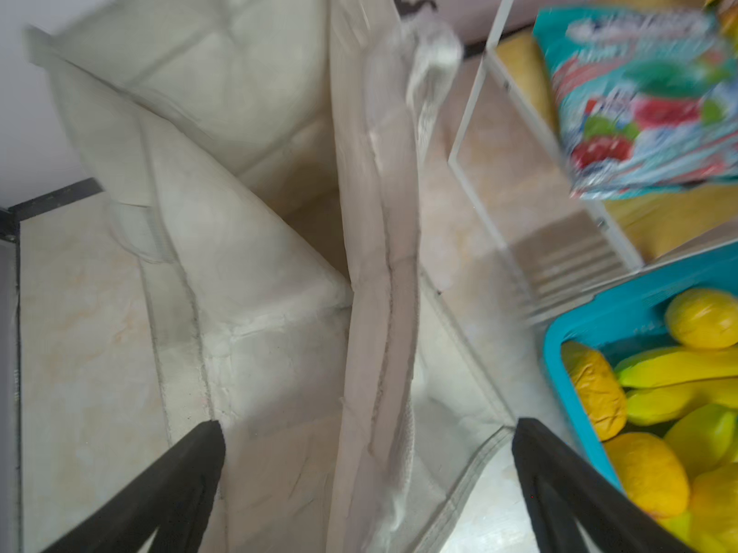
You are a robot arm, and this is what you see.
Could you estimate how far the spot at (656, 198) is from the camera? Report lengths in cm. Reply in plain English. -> I'd say 22.5 cm.
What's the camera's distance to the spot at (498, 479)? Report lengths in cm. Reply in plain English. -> Depth: 33.5 cm.
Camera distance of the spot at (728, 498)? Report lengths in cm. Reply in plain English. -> That's 26.1 cm.
